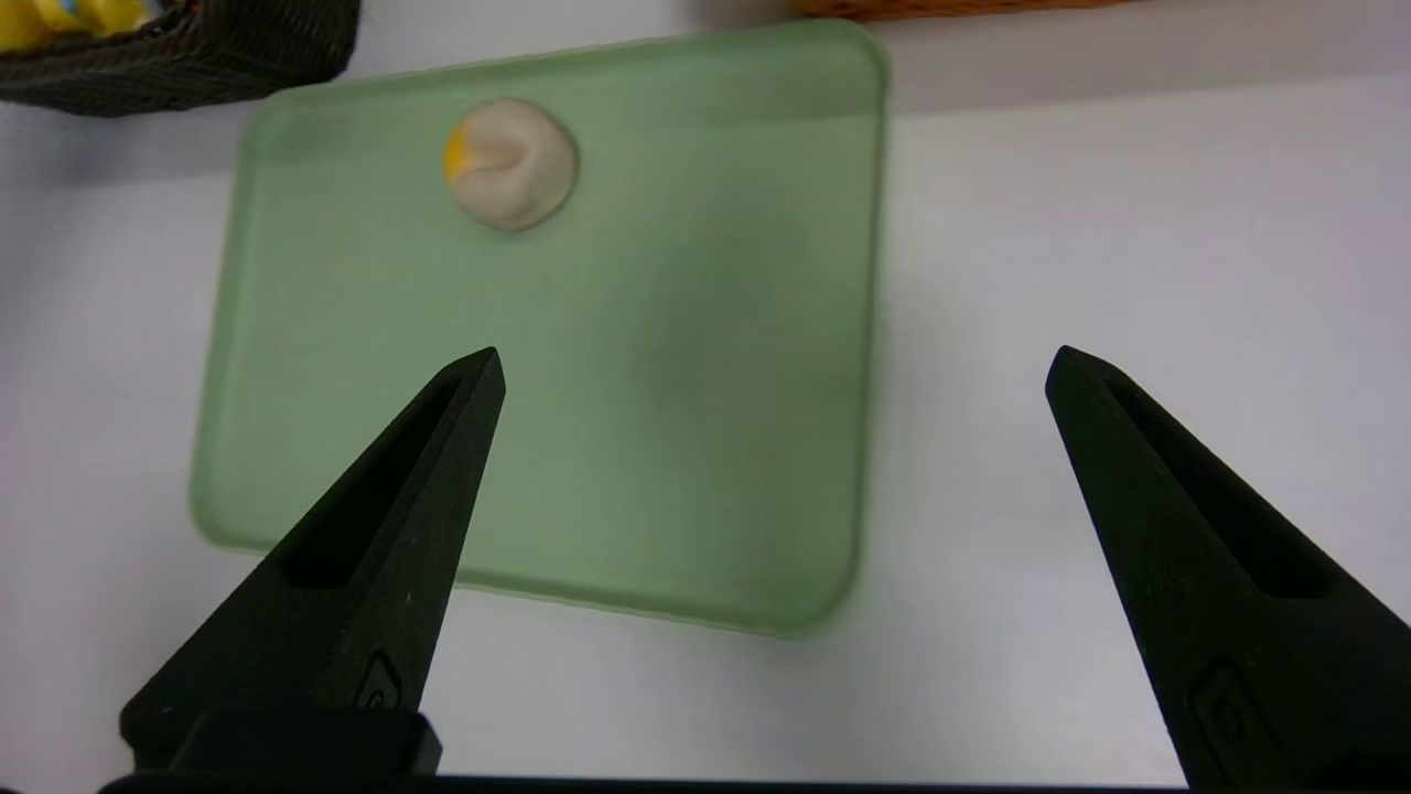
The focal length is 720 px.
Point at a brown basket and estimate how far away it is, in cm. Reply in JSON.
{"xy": [227, 51], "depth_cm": 35.0}
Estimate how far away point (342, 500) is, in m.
0.08
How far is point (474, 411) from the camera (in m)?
0.11
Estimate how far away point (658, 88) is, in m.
0.35
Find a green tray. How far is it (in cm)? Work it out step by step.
Pixel: (668, 310)
Edge pixels: (521, 593), (552, 56)
Size in the image = √((552 − 521)² + (593 − 56)²) = 538 px
Physical size ≈ 27.2 cm
Distance from the camera = focal length × physical size ÷ size in the image = 720 × 27.2 ÷ 538 = 36.4 cm
